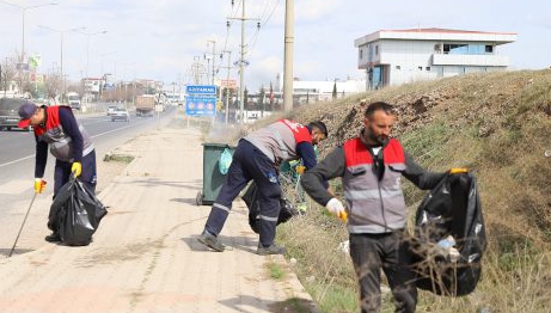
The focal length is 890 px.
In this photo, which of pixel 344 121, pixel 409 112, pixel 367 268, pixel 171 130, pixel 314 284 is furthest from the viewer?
pixel 171 130

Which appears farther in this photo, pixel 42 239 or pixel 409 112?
pixel 409 112

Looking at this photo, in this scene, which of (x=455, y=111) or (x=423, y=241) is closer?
(x=423, y=241)

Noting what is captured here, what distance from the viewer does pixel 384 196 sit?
550 cm

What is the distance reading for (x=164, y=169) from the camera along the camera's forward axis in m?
21.9

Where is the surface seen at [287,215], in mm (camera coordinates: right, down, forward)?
(128, 632, 9548)

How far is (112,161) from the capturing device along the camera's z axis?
25682 millimetres

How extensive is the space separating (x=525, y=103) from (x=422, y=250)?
19.3ft

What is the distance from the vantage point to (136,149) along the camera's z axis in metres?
31.0

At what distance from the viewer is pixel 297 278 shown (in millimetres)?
7822

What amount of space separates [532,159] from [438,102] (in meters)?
5.96

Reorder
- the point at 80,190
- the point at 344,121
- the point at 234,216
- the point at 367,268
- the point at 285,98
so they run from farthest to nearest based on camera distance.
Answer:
the point at 285,98 > the point at 344,121 > the point at 234,216 > the point at 80,190 > the point at 367,268

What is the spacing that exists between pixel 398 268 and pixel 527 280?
130 centimetres

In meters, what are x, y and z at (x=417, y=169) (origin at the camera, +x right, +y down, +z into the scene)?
(0.91, 0.08, 5.69)

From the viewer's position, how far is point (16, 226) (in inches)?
477

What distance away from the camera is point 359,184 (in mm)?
5524

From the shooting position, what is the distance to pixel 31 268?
8.24 meters

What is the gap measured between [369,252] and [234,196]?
3.81 meters

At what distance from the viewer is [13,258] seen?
8709 mm

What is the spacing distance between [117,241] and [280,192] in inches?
84.3

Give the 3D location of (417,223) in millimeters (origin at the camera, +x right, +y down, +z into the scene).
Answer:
(897, 425, 5633)

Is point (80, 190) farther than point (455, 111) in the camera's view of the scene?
No

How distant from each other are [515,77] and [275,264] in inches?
249
